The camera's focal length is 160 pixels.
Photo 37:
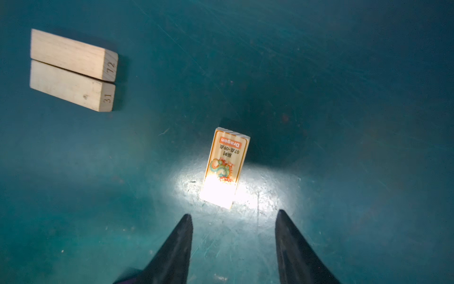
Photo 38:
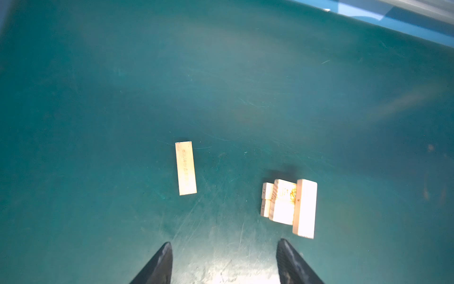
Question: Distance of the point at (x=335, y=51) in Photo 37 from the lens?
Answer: 12.3 cm

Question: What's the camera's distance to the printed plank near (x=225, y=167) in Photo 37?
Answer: 13.3 cm

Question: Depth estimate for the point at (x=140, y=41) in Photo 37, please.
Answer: 14.4 cm

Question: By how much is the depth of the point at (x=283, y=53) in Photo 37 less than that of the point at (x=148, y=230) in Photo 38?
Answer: 9.9 cm

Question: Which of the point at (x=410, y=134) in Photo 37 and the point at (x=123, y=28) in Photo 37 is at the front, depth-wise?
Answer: The point at (x=410, y=134) in Photo 37

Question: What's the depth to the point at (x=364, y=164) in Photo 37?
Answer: 13.0 cm

